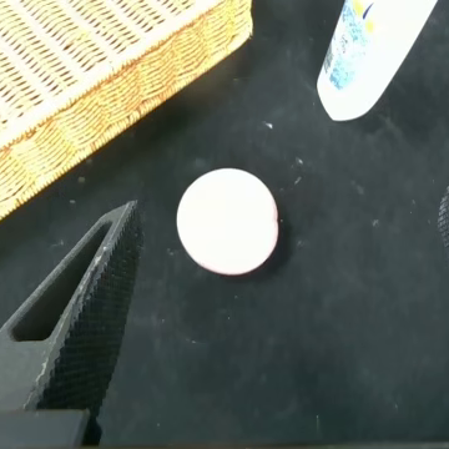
Q1. Would you need to add to the bottle at [381, 24]'s x-coordinate to reach the centre's x?
A1. no

Q2. If detections are sorted by top-left-origin y in ascending order, which comes first, the pink ball or the bottle at [381, 24]?
A2. the bottle

Q3. If this photo were rotated a quarter turn counterclockwise, would the pink ball end up below or above the bottle at [381, 24]?
A3. below

Q4. If the image is covered over from the top downward, is the pink ball hidden before the bottle at [381, 24]?
A4. no

